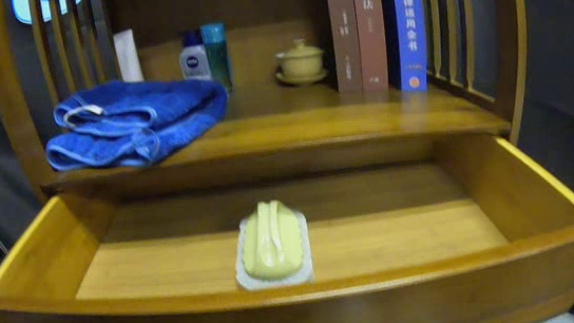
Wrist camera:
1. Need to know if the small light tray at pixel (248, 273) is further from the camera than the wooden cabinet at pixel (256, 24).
No.
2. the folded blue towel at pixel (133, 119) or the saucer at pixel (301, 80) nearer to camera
The folded blue towel.
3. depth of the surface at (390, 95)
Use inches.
17.5 inches.
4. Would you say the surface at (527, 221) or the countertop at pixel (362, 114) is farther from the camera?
The countertop at pixel (362, 114).
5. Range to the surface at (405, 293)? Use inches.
6.0 inches.
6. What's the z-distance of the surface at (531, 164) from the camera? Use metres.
0.269 metres.
